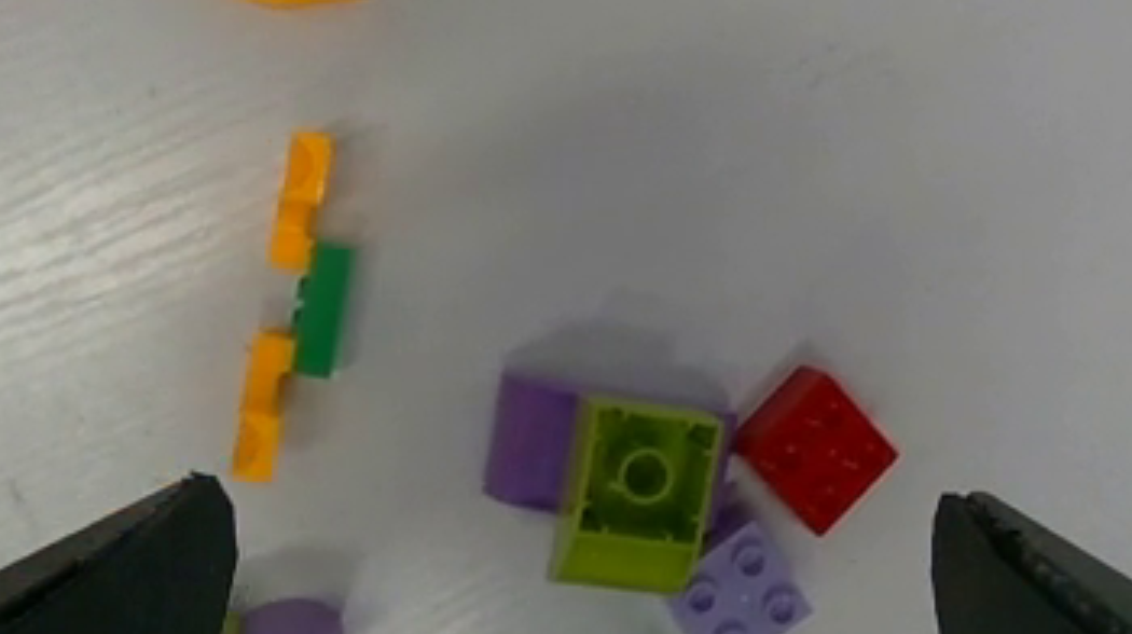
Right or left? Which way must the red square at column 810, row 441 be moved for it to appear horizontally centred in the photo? Left
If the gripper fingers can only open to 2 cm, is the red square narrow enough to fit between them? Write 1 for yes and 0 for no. 0
